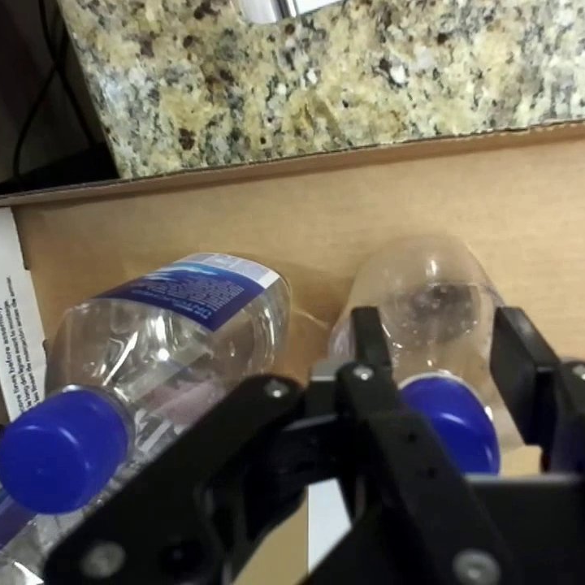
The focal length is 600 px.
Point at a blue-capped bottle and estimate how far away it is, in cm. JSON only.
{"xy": [158, 344], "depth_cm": 20.0}
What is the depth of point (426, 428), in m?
0.101
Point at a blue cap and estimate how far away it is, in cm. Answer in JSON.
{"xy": [60, 453], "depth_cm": 15.9}
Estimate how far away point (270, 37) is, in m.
0.305
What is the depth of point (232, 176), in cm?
30.7
